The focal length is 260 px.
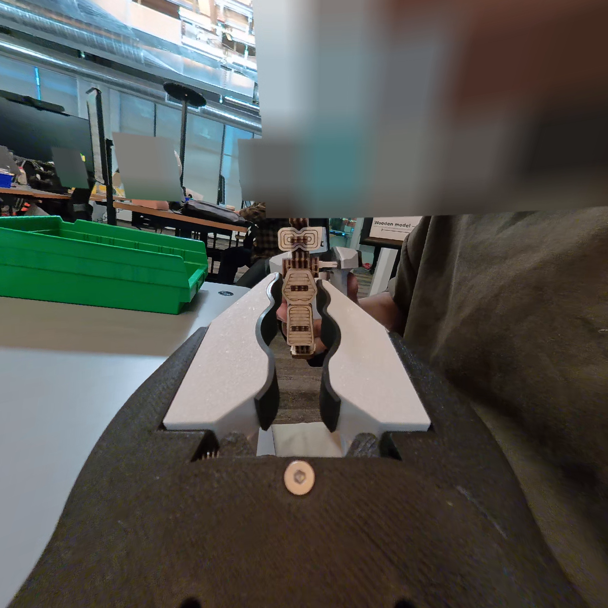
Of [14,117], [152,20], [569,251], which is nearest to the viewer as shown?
[569,251]

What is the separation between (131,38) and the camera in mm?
3663

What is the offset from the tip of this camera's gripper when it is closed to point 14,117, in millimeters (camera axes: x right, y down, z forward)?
(-4774, -3061, 4057)

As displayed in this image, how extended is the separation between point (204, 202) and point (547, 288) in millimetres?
1818

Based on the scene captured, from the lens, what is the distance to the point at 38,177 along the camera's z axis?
2721 millimetres

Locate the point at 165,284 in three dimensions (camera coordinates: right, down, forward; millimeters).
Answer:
(-218, -31, 403)

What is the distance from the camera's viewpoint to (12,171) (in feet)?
8.73

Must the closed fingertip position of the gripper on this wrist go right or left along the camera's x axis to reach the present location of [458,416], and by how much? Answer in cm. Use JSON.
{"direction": "right", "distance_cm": 4.0}

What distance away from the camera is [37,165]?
2993 millimetres

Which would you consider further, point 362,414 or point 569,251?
point 569,251

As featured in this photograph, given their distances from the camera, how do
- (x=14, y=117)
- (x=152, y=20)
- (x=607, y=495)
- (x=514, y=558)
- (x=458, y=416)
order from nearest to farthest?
(x=514, y=558)
(x=458, y=416)
(x=607, y=495)
(x=152, y=20)
(x=14, y=117)

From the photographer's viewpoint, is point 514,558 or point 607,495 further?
point 607,495

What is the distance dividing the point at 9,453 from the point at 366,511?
0.26 metres

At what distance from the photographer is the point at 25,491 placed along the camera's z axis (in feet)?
0.51

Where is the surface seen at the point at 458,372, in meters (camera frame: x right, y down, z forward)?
(0.139, 0.062, 0.230)

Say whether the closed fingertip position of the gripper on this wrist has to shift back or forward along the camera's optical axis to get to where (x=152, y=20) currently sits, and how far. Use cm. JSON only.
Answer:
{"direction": "forward", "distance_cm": 318.3}

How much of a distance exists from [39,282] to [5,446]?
292mm

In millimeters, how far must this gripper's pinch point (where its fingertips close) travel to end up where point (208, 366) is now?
86

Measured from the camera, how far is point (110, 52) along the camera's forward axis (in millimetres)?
3844

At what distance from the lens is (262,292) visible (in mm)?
117

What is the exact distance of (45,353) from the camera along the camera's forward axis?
276mm

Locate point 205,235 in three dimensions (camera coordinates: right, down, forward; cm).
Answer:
(-97.2, -67.7, 250.7)

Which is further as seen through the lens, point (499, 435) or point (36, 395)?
point (36, 395)

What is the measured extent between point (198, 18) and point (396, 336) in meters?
5.00

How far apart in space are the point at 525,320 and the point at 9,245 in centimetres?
58.3

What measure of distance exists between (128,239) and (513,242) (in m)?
0.64

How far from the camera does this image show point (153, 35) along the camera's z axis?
338.6 cm
